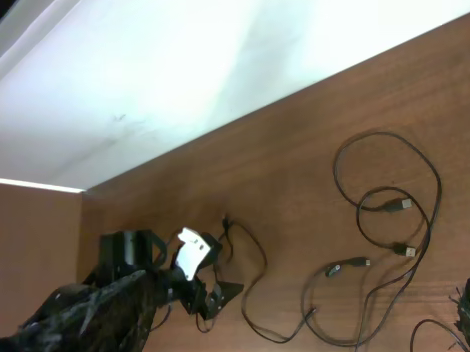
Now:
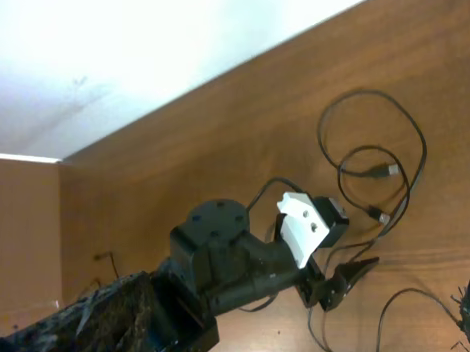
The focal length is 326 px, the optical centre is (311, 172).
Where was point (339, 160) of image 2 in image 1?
[356, 197]
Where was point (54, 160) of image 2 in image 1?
[78, 190]
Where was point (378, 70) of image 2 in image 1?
[391, 114]
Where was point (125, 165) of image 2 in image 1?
[147, 196]
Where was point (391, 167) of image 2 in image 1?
[404, 201]
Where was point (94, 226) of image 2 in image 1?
hidden
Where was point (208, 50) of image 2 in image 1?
[236, 93]
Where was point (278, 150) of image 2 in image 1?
[297, 185]
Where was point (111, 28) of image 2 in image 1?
[155, 73]
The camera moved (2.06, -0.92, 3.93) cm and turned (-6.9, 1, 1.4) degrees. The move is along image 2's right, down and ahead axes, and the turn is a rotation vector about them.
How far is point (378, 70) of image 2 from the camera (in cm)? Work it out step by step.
In image 1: (391, 114)
Lens distortion: small
Without the rotation = (391, 114) rotated by (6.9, -1, -1.4) degrees = (385, 71)
Shift in x = 385 − 378 = 7 px, too small to triangulate
Depth ≈ 49.5 cm
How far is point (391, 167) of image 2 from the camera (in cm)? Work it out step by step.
In image 1: (404, 201)
Lens distortion: small
Without the rotation = (404, 201) rotated by (6.9, -1, -1.4) degrees = (398, 159)
Shift in y = 159 − 167 = -8 px, too small to triangulate
Depth ≈ 46.7 cm
